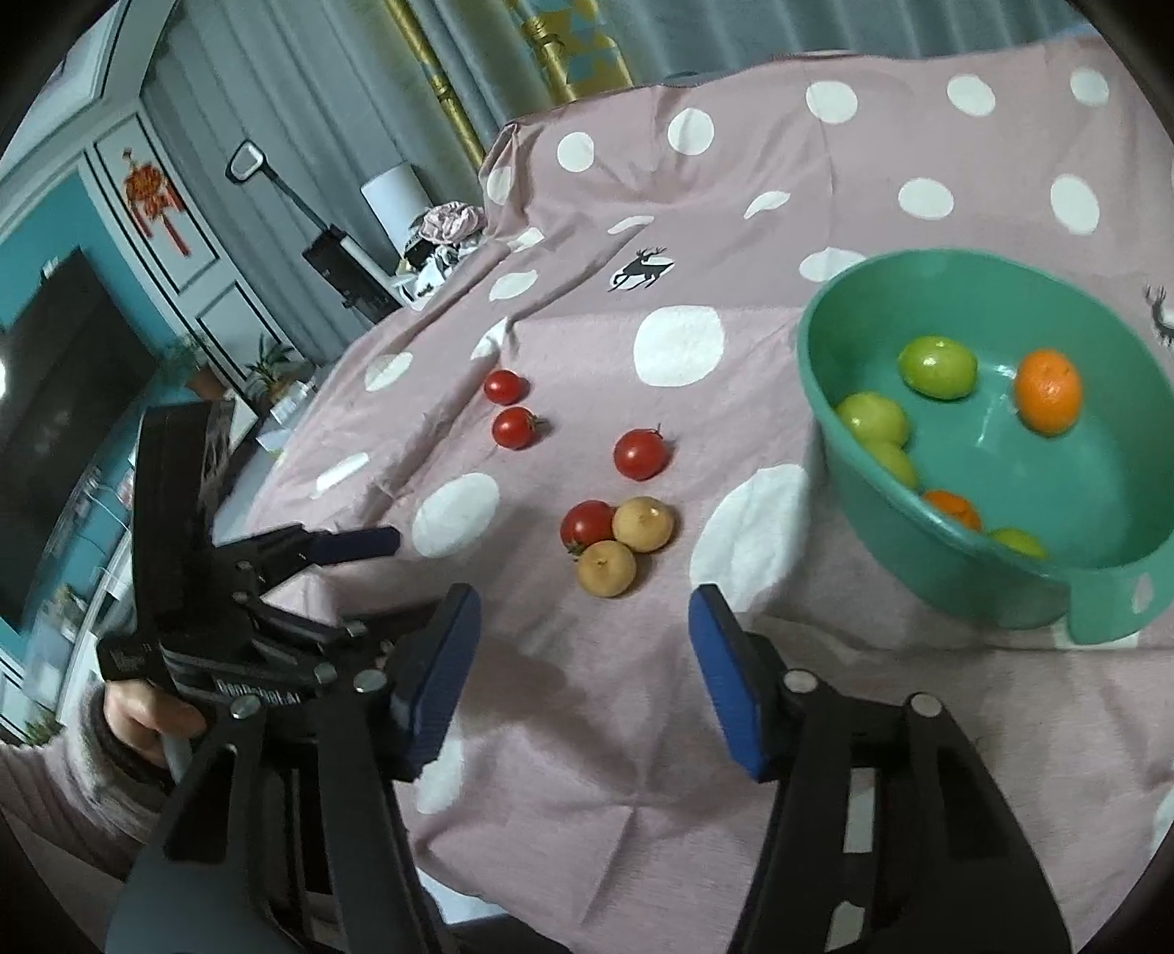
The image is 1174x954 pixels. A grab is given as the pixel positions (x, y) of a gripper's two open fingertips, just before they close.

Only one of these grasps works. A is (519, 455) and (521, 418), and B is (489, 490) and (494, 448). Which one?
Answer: A

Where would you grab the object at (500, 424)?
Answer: [[487, 451], [555, 420]]

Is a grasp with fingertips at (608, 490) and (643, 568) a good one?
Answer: No

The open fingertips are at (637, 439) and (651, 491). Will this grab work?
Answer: Yes

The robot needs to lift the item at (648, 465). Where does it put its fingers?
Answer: [[598, 453], [688, 484]]

